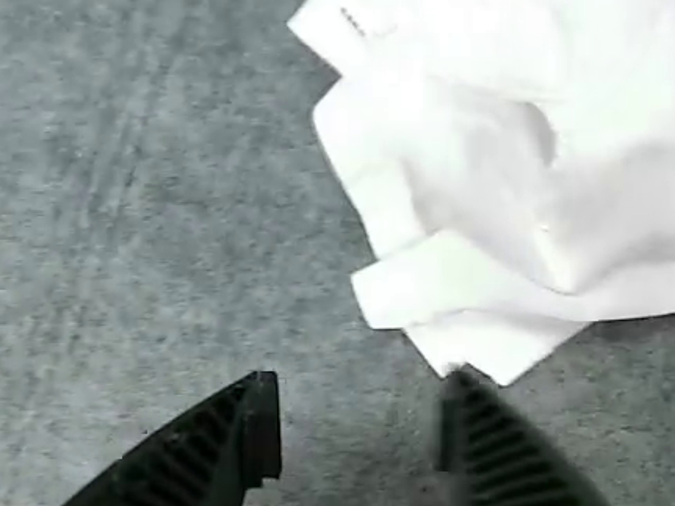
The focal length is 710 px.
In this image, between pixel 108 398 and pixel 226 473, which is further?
pixel 108 398

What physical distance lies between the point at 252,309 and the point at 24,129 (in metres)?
0.086

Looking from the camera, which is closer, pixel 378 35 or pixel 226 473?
pixel 226 473

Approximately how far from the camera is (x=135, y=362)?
8.86 inches

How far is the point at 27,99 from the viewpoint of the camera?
20.4cm

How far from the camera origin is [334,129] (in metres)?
0.211

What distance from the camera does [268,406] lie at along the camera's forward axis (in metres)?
0.125

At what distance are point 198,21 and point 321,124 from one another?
0.148ft

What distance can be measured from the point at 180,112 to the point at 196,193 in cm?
2.4

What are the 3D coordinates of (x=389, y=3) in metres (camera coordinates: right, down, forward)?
(0.014, -0.070, 0.203)

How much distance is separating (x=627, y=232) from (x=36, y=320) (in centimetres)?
18.3

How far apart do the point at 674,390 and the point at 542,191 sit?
0.266 ft

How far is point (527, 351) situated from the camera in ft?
0.752

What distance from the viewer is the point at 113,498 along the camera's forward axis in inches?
3.71

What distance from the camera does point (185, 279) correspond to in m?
0.219

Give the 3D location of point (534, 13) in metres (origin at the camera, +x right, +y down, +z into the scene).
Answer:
(0.055, -0.067, 0.206)

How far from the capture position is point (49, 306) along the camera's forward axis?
0.720ft

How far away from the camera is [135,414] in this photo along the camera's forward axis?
22.9cm

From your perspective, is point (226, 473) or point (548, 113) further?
point (548, 113)

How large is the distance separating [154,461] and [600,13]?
0.569 ft

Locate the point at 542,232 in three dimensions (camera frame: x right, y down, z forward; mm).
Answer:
(62, -6, 219)
